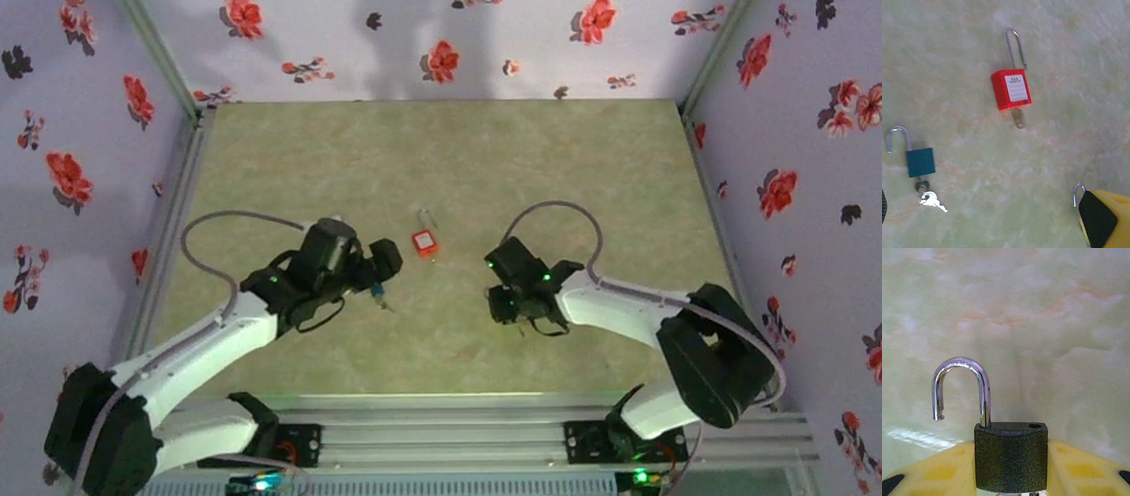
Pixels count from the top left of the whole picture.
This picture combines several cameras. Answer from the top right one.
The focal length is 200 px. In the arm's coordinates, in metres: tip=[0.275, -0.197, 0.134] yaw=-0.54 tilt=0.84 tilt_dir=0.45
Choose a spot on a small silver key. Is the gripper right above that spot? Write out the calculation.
Small silver key: pixel (932, 200)
Spot straight below the gripper: (922, 172)
Gap right in the picture ~ 0.015 m
Gap up in the picture ~ -0.028 m
Picture right, in the arm's axes = (cos(yaw), sin(yaw)) = (cos(-0.54), sin(-0.54)) = (0.858, -0.514)
Picture up, in the arm's axes = (-sin(yaw), cos(yaw)) = (0.514, 0.858)
Move = gap right * picture right + gap up * picture up = 0.015 * (0.858, -0.514) + (-0.028) * (0.514, 0.858) = (-0.002, -0.032) m
New position = tip + move = (0.275, -0.197) + (-0.002, -0.032) = (0.273, -0.229) m
Length of the move = sqrt((-0.002)**2 + (-0.032)**2) = 0.032 m
Lined up (within 0.02 m)? 0.032 >= 0.02, so no
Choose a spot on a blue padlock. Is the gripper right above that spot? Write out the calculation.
Blue padlock: pixel (921, 162)
Spot straight below the gripper: (922, 172)
Gap right in the picture ~ -0.001 m
Gap up in the picture ~ 0.009 m
Picture right, in the arm's axes = (cos(yaw), sin(yaw)) = (cos(-0.54), sin(-0.54)) = (0.858, -0.514)
Picture up, in the arm's axes = (-sin(yaw), cos(yaw)) = (0.514, 0.858)
Move = gap right * picture right + gap up * picture up = -0.001 * (0.858, -0.514) + 0.009 * (0.514, 0.858) = (0.004, 0.008) m
New position = tip + move = (0.275, -0.197) + (0.004, 0.008) = (0.279, -0.189) m
Length of the move = sqrt(0.004**2 + 0.008**2) = 0.009 m
Lined up (within 0.02 m)? 0.009 < 0.02, so yes
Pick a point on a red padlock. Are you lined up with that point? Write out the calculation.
Red padlock: pixel (1011, 90)
Spot straight below the gripper: (922, 172)
Gap right in the picture ~ 0.094 m
Gap up in the picture ~ 0.091 m
Picture right, in the arm's axes = (cos(yaw), sin(yaw)) = (cos(-0.54), sin(-0.54)) = (0.858, -0.514)
Picture up, in the arm's axes = (-sin(yaw), cos(yaw)) = (0.514, 0.858)
Move = gap right * picture right + gap up * picture up = 0.094 * (0.858, -0.514) + 0.091 * (0.514, 0.858) = (0.127, 0.030) m
New position = tip + move = (0.275, -0.197) + (0.127, 0.030) = (0.402, -0.167) m
Length of the move = sqrt(0.127**2 + 0.030**2) = 0.130 m
Lined up (within 0.02 m)? 0.130 >= 0.02, so no
